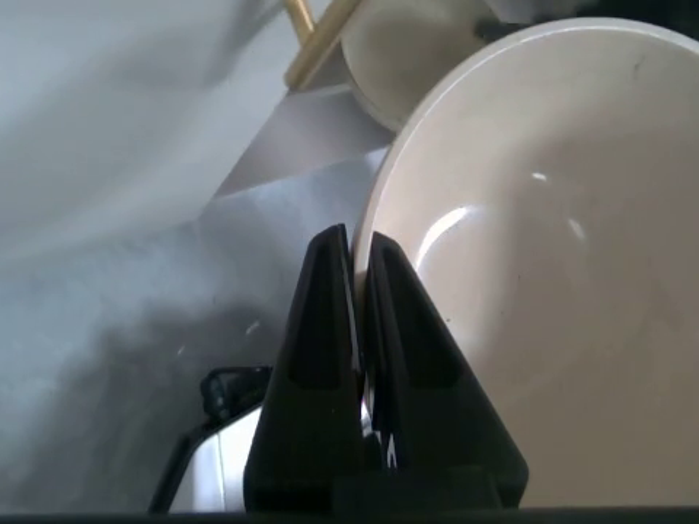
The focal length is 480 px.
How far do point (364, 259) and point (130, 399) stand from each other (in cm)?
66.4

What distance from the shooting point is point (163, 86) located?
0.734 feet

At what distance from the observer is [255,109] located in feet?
1.048

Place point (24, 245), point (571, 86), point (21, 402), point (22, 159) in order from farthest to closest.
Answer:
point (21, 402)
point (24, 245)
point (22, 159)
point (571, 86)

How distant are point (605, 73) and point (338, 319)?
0.368 feet

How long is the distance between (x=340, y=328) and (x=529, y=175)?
11.2cm

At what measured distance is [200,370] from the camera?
708mm

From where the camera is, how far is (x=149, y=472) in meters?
0.660

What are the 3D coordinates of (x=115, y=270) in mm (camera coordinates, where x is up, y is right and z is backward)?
(-11, -336, -663)

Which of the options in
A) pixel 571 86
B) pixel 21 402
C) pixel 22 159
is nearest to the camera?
pixel 571 86

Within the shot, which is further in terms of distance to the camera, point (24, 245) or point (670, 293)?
point (24, 245)

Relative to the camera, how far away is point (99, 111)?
216 mm

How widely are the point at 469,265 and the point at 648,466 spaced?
0.270 feet

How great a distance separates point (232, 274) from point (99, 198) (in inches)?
16.25

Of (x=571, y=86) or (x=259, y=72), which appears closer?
(x=571, y=86)

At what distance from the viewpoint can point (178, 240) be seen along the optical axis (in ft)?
2.336

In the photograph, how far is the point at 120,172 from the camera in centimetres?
30.6

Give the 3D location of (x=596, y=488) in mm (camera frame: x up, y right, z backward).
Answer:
(-70, 76, -150)

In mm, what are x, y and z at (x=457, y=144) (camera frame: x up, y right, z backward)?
(35, 32, -147)

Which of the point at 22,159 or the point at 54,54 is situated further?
the point at 22,159

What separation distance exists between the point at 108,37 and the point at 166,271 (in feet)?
1.869

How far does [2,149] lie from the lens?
0.674ft

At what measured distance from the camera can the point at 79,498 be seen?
0.613 m
